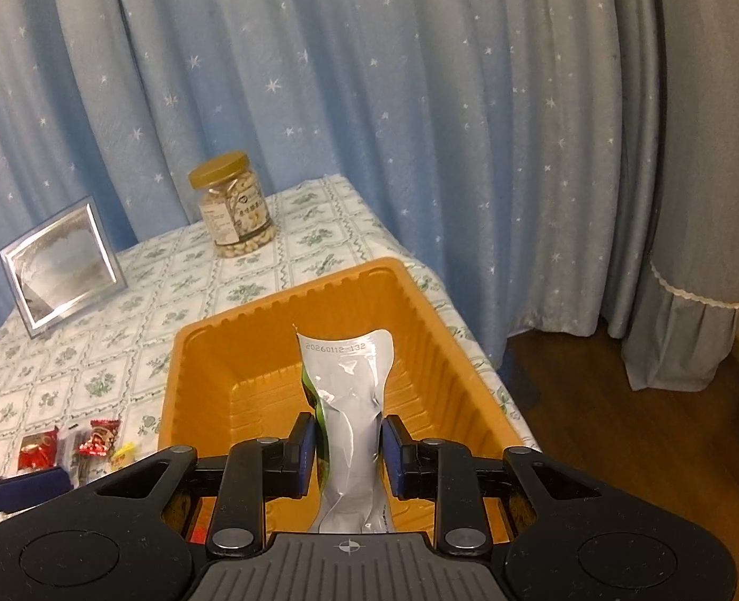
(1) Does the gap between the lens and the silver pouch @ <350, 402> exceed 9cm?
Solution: yes
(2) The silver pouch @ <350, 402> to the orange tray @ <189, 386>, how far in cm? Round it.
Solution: approx. 22cm
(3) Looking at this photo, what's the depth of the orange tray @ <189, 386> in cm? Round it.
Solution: approx. 29cm
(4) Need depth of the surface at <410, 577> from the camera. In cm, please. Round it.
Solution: approx. 5cm
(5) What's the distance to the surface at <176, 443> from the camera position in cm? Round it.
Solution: approx. 24cm
